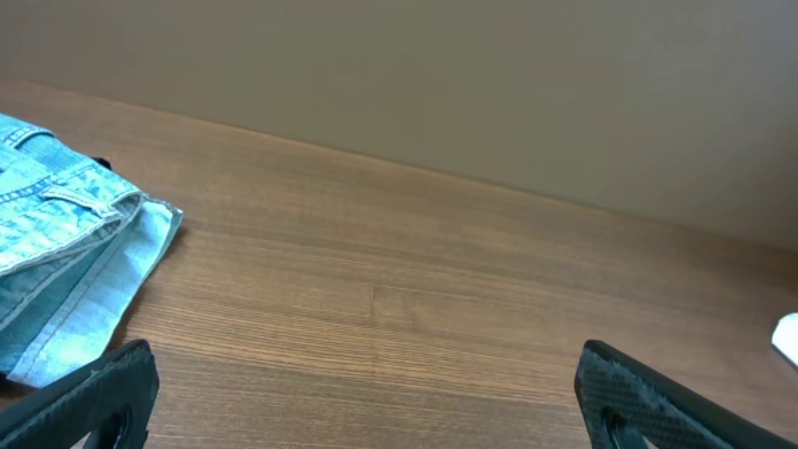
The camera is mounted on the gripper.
Q: Forward gap along the approach axis between gripper tips and the denim shorts at pixel (58, 235)? Report lengths in mm. Answer in JSON.
A: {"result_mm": 146}
Q: Is the denim shorts at pixel (58, 235) to the gripper's left or to its right? Answer in JSON.
A: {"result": "left"}
